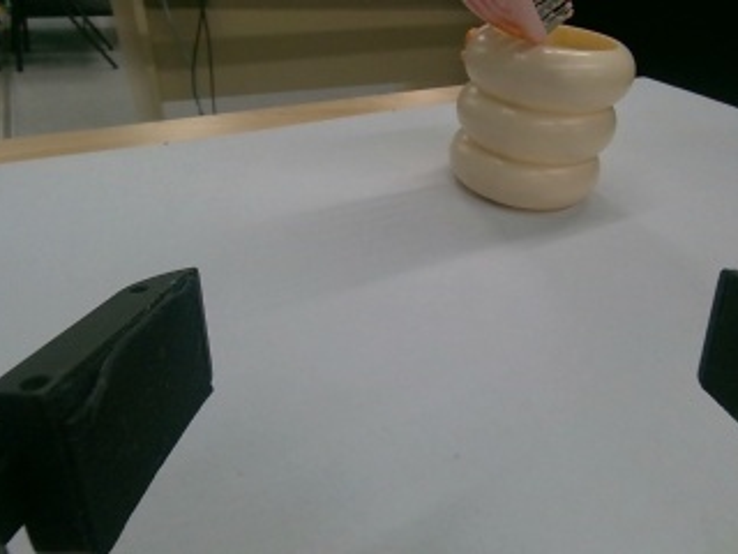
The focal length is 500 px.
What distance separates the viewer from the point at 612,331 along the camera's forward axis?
0.24 meters

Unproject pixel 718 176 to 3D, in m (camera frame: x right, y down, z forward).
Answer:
(0.286, -0.082, 0.389)

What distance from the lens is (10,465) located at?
60 mm

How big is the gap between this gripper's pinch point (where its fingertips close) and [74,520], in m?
0.08

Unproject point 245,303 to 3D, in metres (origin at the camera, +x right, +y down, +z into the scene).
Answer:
(-0.058, 0.013, 0.241)

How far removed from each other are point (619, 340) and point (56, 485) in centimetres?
23.0

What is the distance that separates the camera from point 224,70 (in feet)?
4.88

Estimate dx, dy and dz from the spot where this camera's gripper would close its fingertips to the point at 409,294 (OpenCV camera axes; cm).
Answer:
(0.4, 0.7, 14.1)

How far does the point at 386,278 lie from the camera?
0.858ft

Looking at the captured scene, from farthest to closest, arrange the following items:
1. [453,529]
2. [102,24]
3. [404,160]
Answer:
[102,24], [404,160], [453,529]

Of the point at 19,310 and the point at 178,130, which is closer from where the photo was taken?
the point at 19,310

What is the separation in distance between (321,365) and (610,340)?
0.444 feet

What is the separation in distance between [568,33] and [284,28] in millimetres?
1364

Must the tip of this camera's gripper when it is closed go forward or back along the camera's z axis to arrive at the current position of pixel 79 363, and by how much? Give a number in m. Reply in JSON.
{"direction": "back", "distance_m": 0.048}

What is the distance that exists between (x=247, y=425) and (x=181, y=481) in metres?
0.03

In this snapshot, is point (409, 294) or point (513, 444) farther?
point (409, 294)

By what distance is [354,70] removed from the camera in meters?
1.68

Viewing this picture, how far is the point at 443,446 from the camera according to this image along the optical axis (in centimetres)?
18.1

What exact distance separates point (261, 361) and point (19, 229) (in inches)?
6.71

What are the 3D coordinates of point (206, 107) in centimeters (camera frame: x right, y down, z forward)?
(-48.1, -50.5, 152.1)

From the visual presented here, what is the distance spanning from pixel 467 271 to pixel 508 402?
0.09 meters

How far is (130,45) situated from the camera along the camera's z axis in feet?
5.14

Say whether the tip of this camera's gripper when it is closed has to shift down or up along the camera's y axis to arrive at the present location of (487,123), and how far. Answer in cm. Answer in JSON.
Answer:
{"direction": "up", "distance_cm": 9.6}

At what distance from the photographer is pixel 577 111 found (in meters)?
0.28

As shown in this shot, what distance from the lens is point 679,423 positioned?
193mm

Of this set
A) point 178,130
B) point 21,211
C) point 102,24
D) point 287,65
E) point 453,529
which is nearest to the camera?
point 453,529

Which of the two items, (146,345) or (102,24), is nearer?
(146,345)
